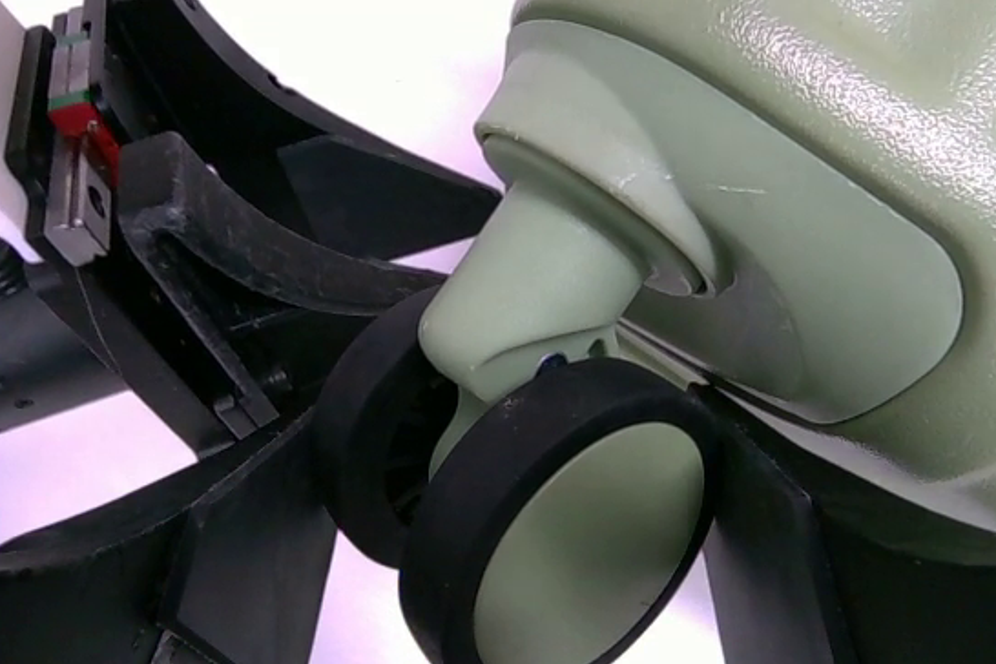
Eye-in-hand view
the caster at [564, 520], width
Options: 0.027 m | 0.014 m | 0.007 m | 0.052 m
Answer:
0.052 m
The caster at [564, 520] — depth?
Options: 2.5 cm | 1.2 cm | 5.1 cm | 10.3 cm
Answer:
10.3 cm
